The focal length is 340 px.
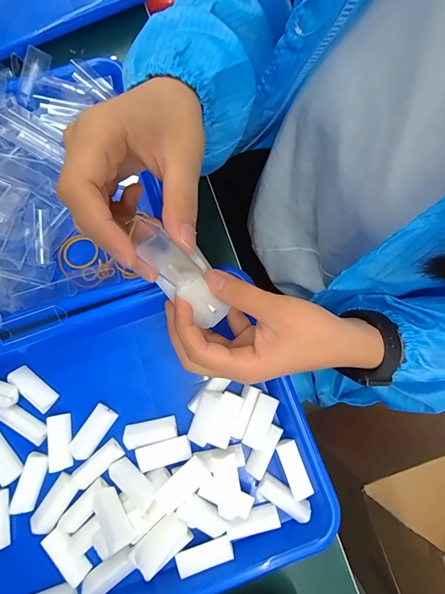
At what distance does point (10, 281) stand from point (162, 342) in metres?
0.151

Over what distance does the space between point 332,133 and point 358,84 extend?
0.037m

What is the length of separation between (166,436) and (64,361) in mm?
121

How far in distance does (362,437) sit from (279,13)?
25.29 inches

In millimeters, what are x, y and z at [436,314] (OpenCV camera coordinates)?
(171, 14, 272)

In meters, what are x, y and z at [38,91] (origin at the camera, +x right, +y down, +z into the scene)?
(-0.187, -0.209, 0.346)

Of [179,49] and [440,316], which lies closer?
[179,49]

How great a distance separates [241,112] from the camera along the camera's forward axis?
0.244 m

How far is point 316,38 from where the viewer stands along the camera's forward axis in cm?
22.5

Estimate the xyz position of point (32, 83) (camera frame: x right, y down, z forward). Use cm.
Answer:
(-19.1, -21.4, 34.2)

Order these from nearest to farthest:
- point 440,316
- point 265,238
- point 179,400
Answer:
point 440,316 → point 179,400 → point 265,238

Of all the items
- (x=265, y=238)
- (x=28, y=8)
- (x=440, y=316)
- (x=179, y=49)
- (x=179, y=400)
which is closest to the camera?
(x=179, y=49)

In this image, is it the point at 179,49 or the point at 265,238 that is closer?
the point at 179,49

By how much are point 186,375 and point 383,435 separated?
18.80 inches

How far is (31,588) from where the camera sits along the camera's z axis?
0.288 m

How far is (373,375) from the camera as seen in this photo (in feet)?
0.857

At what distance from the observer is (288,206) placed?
0.366 meters

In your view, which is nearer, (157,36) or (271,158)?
(157,36)

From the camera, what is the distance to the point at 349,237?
0.938ft

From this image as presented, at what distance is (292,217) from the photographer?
1.222ft

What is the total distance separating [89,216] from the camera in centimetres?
16.1

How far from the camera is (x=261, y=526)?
0.924 ft

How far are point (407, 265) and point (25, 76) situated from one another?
397 millimetres
